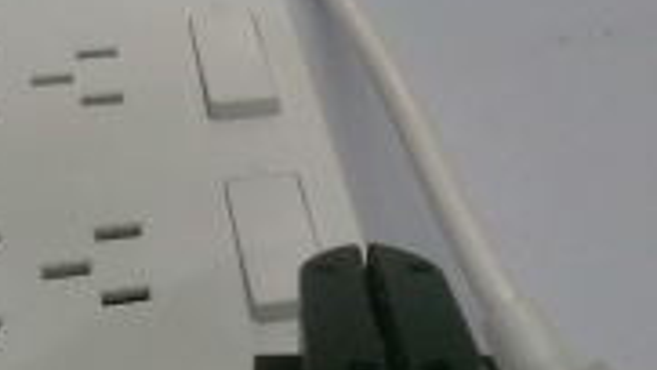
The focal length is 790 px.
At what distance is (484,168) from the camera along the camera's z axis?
0.19 m

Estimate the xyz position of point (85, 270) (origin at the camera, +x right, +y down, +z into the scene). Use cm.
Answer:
(-4.1, 1.4, 12.8)

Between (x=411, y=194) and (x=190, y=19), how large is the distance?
0.06 meters

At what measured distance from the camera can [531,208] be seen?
182mm

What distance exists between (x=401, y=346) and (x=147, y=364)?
5.1 cm

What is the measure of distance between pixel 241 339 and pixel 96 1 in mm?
85

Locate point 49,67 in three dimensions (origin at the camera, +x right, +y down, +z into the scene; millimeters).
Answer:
(-55, -23, 154)

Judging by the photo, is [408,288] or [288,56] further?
[288,56]

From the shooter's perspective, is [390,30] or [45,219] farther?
[390,30]

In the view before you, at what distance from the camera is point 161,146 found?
14.5 centimetres

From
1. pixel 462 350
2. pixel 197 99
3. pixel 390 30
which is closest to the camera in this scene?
pixel 462 350

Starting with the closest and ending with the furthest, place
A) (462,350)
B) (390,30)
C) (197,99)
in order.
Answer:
(462,350), (197,99), (390,30)

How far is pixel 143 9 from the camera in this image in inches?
6.62

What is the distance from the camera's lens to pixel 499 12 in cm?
22.4

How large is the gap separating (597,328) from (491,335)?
3.9 cm

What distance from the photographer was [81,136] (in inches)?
5.69

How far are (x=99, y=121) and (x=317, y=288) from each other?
0.235 ft

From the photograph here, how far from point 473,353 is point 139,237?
7.0cm

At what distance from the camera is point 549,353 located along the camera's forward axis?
13.0 centimetres

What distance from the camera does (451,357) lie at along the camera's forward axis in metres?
0.08

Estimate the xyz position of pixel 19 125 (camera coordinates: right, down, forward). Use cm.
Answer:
(-5.7, -1.1, 14.4)

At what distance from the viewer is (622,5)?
23.3 centimetres

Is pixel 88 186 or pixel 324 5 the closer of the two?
pixel 88 186
